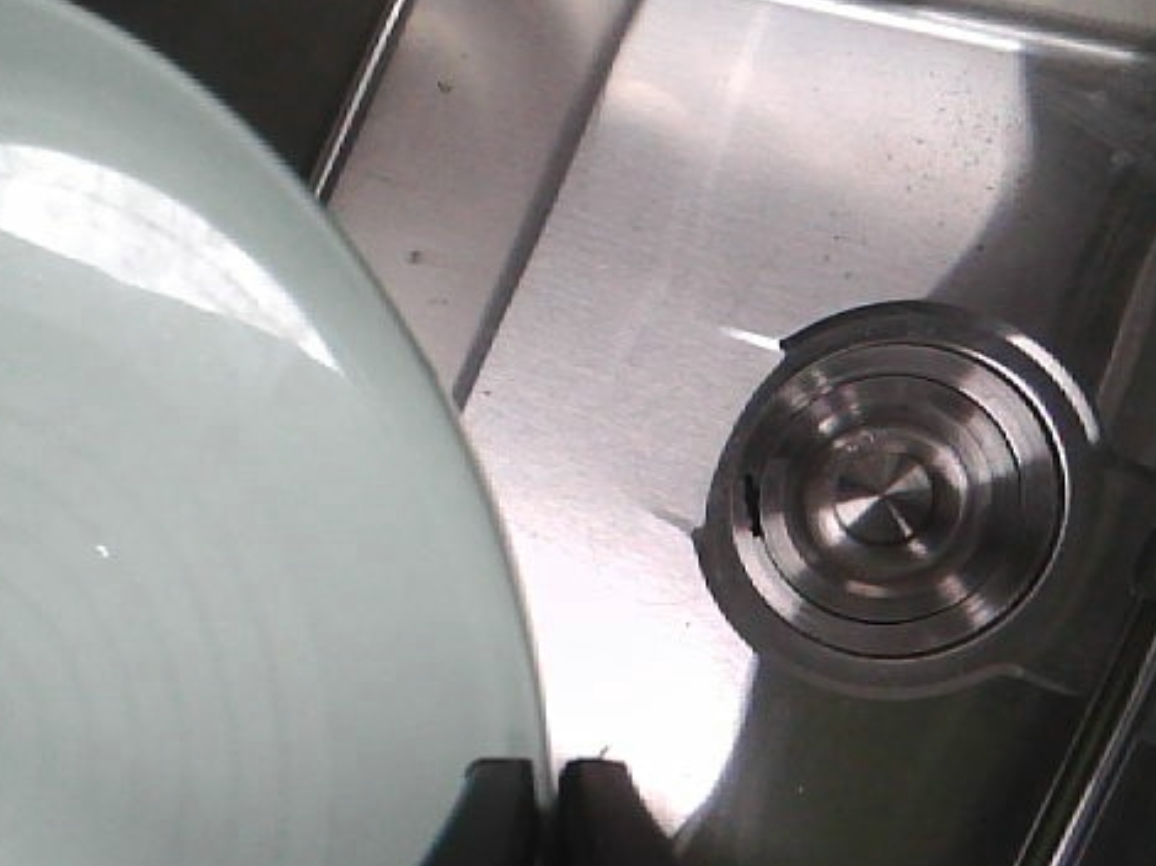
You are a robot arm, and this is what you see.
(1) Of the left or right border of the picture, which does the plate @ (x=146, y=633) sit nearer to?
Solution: left
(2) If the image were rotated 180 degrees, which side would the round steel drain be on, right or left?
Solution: left
